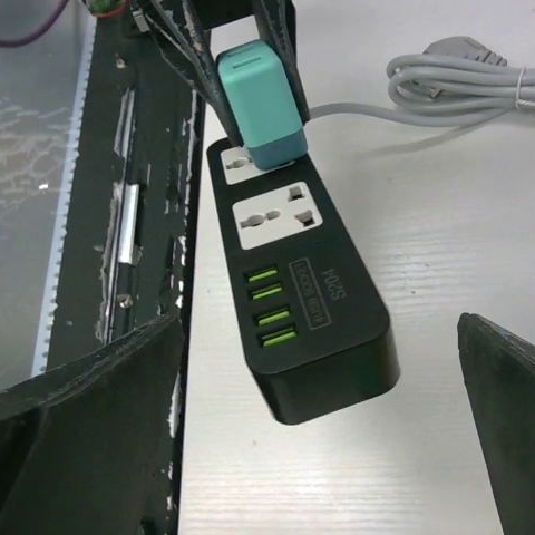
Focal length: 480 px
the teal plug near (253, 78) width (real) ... 2.6 centimeters.
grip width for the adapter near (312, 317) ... 4.9 centimeters.
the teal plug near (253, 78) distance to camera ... 19.5 centimeters.
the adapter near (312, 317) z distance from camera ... 15.9 centimeters.
